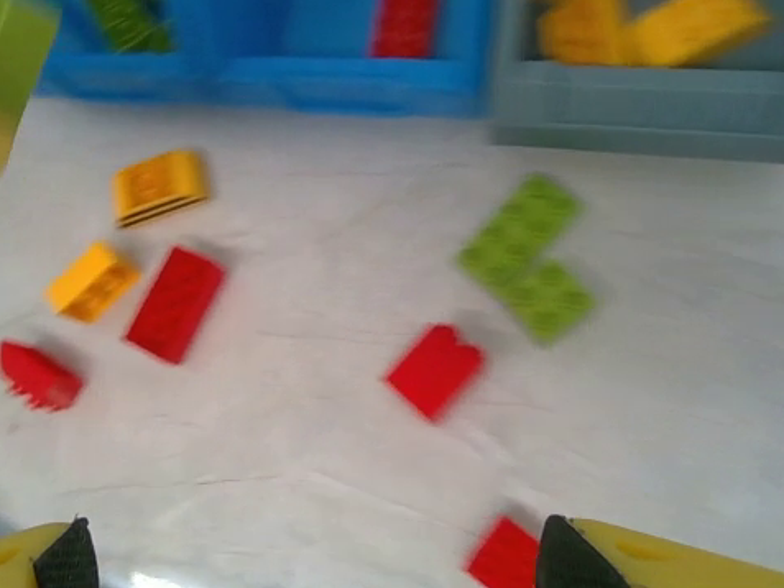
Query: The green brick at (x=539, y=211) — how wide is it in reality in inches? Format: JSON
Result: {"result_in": 1.2}
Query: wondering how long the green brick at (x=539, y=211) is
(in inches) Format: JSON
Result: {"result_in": 2.6}
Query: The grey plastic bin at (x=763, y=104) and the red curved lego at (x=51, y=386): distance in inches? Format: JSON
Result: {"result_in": 15.0}
